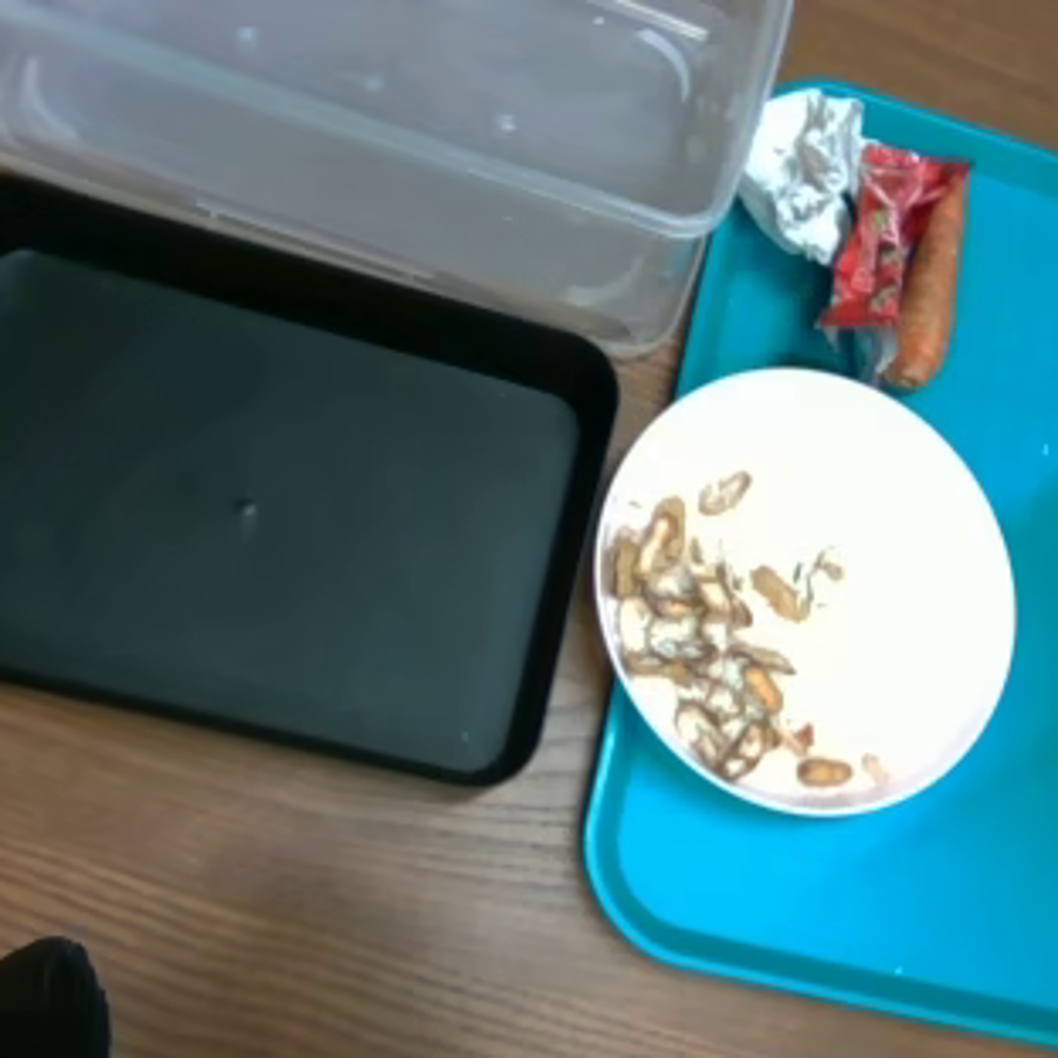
Q: Suppose a fan blew on the black tray at pixel (205, 476) from the side that faces the centre of the picture. Which way would it get pushed, left or right?
(A) left
(B) right
A: (A)
Q: Suppose someone pokes the red wrapper so it slides left in the picture; does it go away from the centre or toward the centre of the frame?
(A) toward the centre
(B) away from the centre
A: (A)
